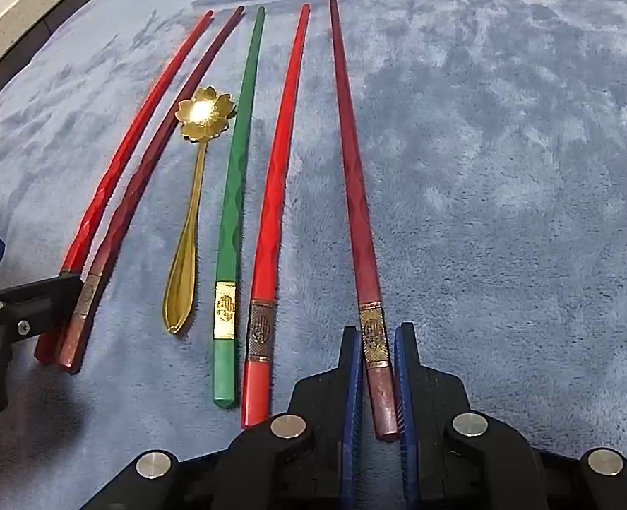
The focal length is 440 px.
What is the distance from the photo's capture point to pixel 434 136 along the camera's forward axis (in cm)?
16.0

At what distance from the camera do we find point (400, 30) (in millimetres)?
205

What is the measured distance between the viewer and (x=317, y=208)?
156mm

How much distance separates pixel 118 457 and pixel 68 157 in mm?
163

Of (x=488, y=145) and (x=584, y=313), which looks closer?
(x=584, y=313)

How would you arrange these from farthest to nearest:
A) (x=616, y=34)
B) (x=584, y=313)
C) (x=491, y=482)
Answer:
(x=616, y=34) > (x=584, y=313) > (x=491, y=482)

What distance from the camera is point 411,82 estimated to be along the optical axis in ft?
0.593

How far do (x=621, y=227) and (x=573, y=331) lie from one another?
4.4 centimetres

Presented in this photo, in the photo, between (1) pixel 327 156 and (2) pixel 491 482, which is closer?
(2) pixel 491 482

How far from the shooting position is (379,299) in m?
0.129

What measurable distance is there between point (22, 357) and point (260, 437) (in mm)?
133

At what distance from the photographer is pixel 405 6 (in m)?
0.219

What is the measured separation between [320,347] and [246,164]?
0.085 m

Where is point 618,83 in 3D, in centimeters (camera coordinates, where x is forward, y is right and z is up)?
(15.5, 13.9, 7.9)

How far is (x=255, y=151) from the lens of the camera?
0.179 m

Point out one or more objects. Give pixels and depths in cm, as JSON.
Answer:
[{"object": "green chopstick", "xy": [236, 197], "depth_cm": 16.5}, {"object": "dark red chopstick", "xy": [356, 197], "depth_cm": 15.2}, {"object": "small gold spoon", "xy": [190, 210], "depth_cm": 16.8}]

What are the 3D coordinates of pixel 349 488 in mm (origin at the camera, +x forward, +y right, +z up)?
(70, 5, -42)

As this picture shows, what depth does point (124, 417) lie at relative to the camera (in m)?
0.128
